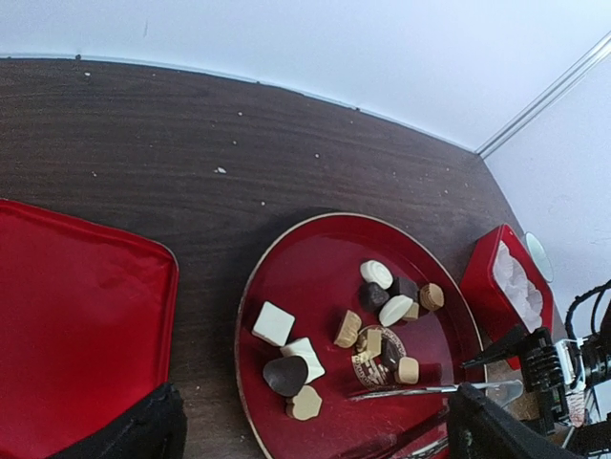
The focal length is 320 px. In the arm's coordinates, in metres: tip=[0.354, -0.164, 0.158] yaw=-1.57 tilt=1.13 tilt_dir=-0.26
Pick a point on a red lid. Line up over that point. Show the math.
Red lid: at (88, 300)
Spot straight below the gripper: (216, 420)
Gap right in the picture ≈ -0.110 m
Gap up in the picture ≈ 0.062 m
Picture right, in the arm's axes = (cos(yaw), sin(yaw)) = (cos(-1.57), sin(-1.57)) = (0.001, -1.000)
Picture up, in the arm's axes = (-sin(yaw), cos(yaw)) = (1.000, 0.001)
Move = gap right × picture right + gap up × picture up = -0.110 × (0.001, -1.000) + 0.062 × (1.000, 0.001) = (0.062, 0.110) m
Target = tip + move = (0.354, -0.164) + (0.062, 0.110) = (0.416, -0.054) m
Distance to move = √(0.062² + 0.110²) = 0.126 m
Lined up before the move (within 0.02 m)? 0.126 ≥ 0.02, so no
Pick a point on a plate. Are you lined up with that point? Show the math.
Plate: at (308, 274)
Spot straight below the gripper: (216, 420)
Gap right in the picture ≈ 0.067 m
Gap up in the picture ≈ 0.138 m
Picture right, in the arm's axes = (cos(yaw), sin(yaw)) = (cos(-1.57), sin(-1.57)) = (0.001, -1.000)
Picture up, in the arm's axes = (-sin(yaw), cos(yaw)) = (1.000, 0.001)
Move = gap right × picture right + gap up × picture up = 0.067 × (0.001, -1.000) + 0.138 × (1.000, 0.001) = (0.138, -0.067) m
Target = tip + move = (0.354, -0.164) + (0.138, -0.067) = (0.492, -0.231) m
Distance to move = √(0.138² + (-0.067)²) = 0.153 m
Lined up (within 0.02 m)? 0.153 ≥ 0.02, so no
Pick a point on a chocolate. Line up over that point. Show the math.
Chocolate: at (284, 375)
Spot straight below the gripper: (216, 420)
Gap right in the picture ≈ 0.041 m
Gap up in the picture ≈ 0.037 m
Picture right, in the arm's axes = (cos(yaw), sin(yaw)) = (cos(-1.57), sin(-1.57)) = (0.001, -1.000)
Picture up, in the arm's axes = (-sin(yaw), cos(yaw)) = (1.000, 0.001)
Move = gap right × picture right + gap up × picture up = 0.041 × (0.001, -1.000) + 0.037 × (1.000, 0.001) = (0.037, -0.041) m
Target = tip + move = (0.354, -0.164) + (0.037, -0.041) = (0.391, -0.205) m
Distance to move = √(0.037² + (-0.041)²) = 0.055 m
Lined up before the move (within 0.02 m)? 0.055 ≥ 0.02, so no
